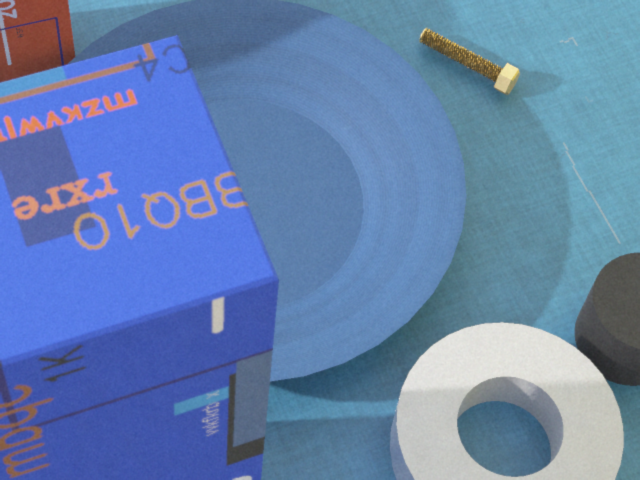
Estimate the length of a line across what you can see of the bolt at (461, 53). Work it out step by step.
Actual size: about 3.8 cm
Endpoints: (422, 32), (515, 83)
Size in pixels = sqrt((515 - 422)^2 + (83 - 32)^2) = 106 px
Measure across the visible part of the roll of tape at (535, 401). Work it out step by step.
Actual size: about 6.6 cm
Endpoints: (398, 401), (615, 401)
Size in pixels = 615 - 398 = 217 px
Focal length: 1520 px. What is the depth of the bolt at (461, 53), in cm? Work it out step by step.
Distance = focal length * actual size / size in pixels = 1520 * 3.8 / 106 = 54.5 cm
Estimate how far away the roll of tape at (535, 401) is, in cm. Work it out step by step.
Distance = focal length * actual size / size in pixels = 1520 * 6.6 / 217 = 46.2 cm
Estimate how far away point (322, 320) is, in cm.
47.2
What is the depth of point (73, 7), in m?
0.54
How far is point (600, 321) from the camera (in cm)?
46.1
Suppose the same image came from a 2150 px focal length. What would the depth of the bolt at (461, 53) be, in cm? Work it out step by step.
Distance = focal length * actual size / size in pixels = 2150 * 3.8 / 106 = 77.1 cm
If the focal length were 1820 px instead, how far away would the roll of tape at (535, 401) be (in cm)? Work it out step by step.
Distance = focal length * actual size / size in pixels = 1820 * 6.6 / 217 = 55.4 cm
